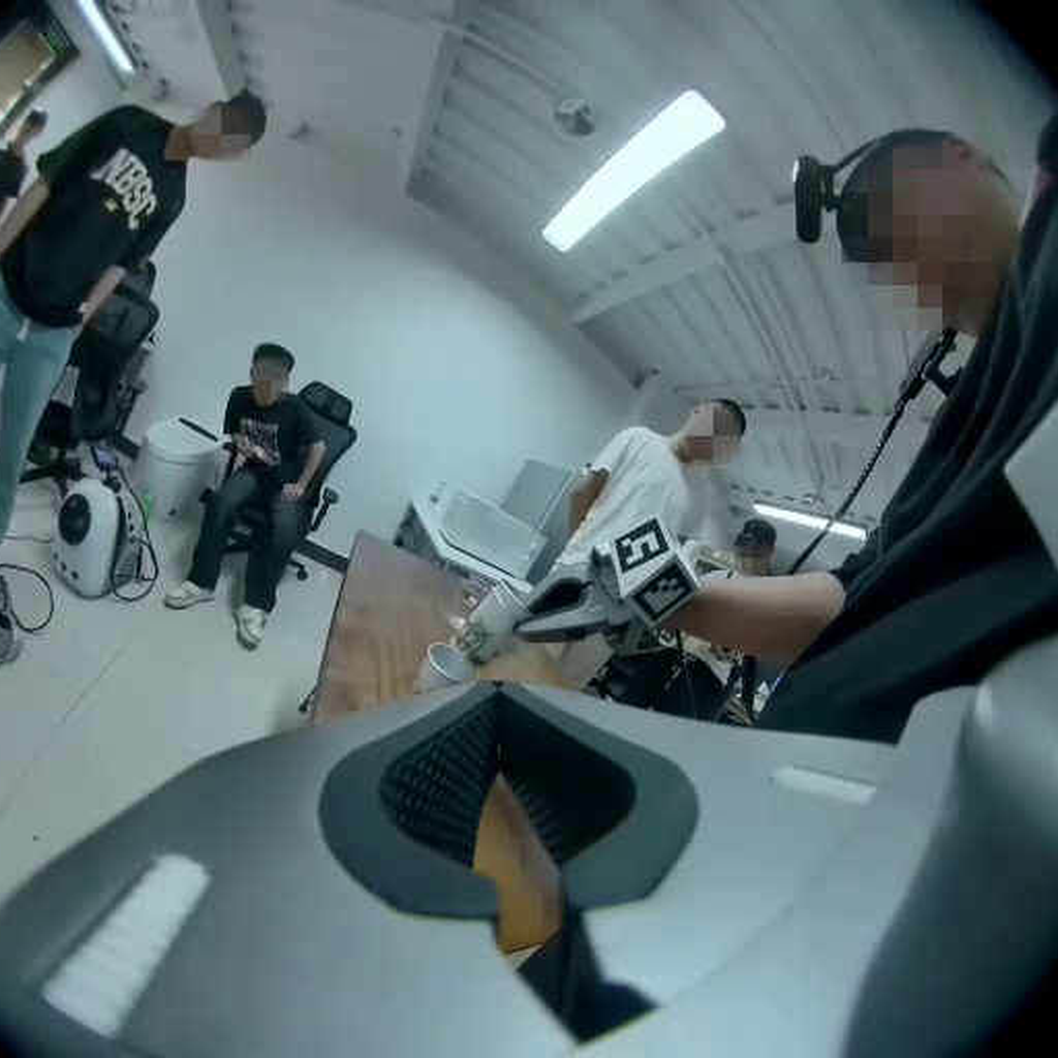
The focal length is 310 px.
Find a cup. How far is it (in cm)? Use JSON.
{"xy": [488, 633], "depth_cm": 34.3}
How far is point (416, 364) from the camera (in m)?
2.045
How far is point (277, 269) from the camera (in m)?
1.529
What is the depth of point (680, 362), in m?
2.291
